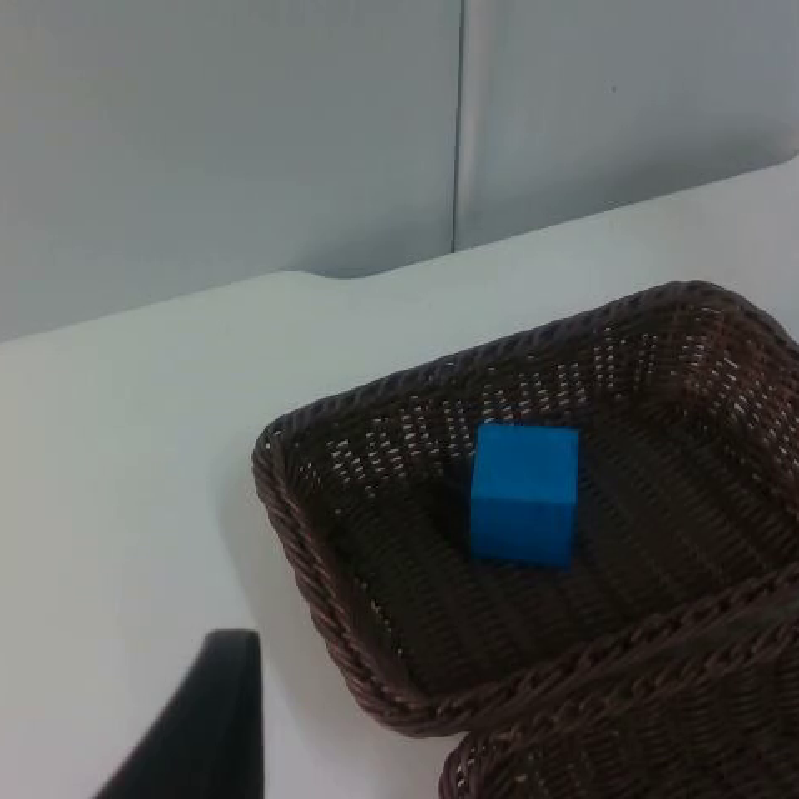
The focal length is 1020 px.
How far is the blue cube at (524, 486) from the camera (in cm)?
51.4
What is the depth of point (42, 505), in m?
0.602
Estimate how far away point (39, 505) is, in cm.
60.2
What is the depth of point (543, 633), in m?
0.497
